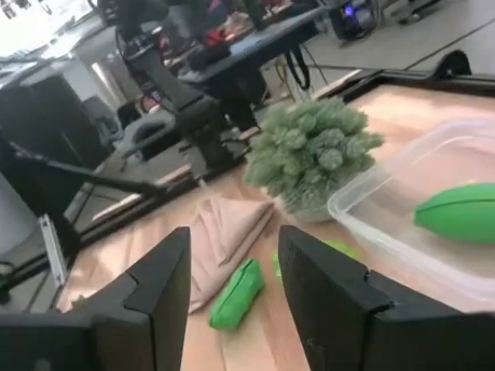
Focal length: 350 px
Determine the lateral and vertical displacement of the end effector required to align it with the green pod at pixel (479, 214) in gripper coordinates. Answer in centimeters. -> 21cm to the right; 6cm down
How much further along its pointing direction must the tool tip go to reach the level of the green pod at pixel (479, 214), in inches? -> 6in
